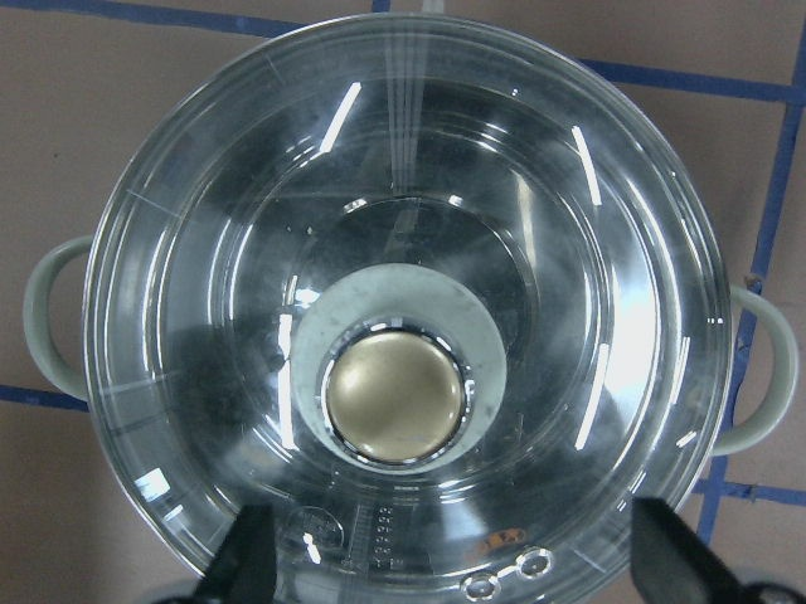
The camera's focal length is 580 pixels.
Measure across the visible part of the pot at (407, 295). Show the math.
Real size ≈ 24.2 cm
Edge pixels: (173, 548), (641, 113)
Apparent size = √((641 − 173)² + (548 − 113)²) = 639 px
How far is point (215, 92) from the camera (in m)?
0.21
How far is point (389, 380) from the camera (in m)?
0.16
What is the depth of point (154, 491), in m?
0.23
